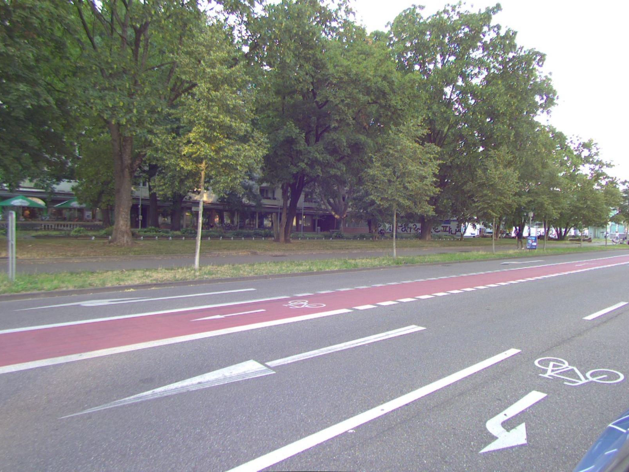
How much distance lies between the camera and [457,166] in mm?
29604

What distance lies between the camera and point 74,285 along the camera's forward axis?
30.0 feet

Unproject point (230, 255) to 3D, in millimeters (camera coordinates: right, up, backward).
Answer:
(-3855, -839, -17725)

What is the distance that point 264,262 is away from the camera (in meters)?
15.4

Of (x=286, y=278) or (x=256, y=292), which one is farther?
(x=286, y=278)

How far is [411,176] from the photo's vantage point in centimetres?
1807

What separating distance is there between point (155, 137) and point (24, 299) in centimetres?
538

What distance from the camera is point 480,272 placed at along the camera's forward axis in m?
14.5

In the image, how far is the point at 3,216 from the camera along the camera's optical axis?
3958cm

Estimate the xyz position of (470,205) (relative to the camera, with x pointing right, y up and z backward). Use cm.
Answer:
(1231, 236, -3103)

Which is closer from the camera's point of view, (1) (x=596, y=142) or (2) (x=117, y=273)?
(2) (x=117, y=273)

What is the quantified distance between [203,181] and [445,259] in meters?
12.6

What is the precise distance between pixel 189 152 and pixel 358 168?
40.7ft

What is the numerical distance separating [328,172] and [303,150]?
5.46 feet

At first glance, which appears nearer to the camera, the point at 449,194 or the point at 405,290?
the point at 405,290

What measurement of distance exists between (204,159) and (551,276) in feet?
39.5

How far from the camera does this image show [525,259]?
22051 mm

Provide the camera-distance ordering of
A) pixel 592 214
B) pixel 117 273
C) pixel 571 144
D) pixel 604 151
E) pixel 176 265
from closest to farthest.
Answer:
1. pixel 117 273
2. pixel 176 265
3. pixel 592 214
4. pixel 571 144
5. pixel 604 151

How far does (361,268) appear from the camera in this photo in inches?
599

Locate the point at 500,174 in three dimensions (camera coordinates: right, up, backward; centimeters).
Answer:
(1186, 378, -2510)

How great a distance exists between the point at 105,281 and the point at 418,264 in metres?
12.7

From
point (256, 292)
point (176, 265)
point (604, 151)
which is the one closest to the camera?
point (256, 292)

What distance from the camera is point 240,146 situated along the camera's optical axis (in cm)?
1171
